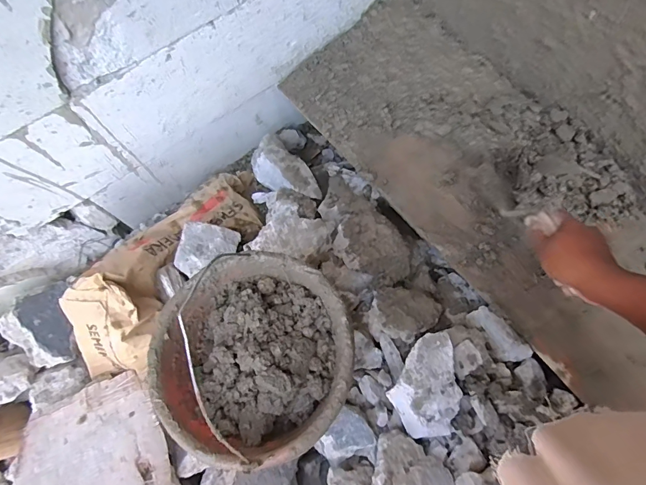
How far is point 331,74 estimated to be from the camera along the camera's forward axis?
76.8 cm

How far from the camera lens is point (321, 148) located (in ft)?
3.232

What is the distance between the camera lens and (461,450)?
0.531 m

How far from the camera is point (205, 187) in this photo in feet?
2.825

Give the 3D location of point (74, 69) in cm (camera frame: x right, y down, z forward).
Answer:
(-35.0, -24.4, 55.8)

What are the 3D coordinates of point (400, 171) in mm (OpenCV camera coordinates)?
(138, -127, 697)

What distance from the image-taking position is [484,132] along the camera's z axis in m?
0.682

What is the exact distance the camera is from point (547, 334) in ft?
1.897

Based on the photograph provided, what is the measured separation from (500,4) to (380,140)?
29.0cm

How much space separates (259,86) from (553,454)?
0.770 meters

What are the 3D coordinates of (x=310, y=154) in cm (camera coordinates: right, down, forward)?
(-2.9, -22.2, 98.9)

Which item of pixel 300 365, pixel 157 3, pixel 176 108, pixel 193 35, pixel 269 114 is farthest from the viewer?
pixel 269 114

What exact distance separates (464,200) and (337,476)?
463mm

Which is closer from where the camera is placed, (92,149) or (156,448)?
(156,448)

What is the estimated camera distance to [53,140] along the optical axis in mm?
615

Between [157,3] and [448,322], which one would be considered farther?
[448,322]

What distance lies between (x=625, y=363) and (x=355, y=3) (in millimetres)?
782

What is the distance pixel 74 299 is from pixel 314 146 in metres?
0.615

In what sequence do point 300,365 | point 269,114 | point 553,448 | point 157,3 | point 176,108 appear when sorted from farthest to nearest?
point 269,114 > point 176,108 > point 157,3 > point 300,365 > point 553,448

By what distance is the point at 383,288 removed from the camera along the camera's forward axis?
2.168 feet

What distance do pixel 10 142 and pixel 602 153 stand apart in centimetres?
92.1

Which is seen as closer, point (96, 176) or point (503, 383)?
point (503, 383)

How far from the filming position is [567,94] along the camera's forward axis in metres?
0.643
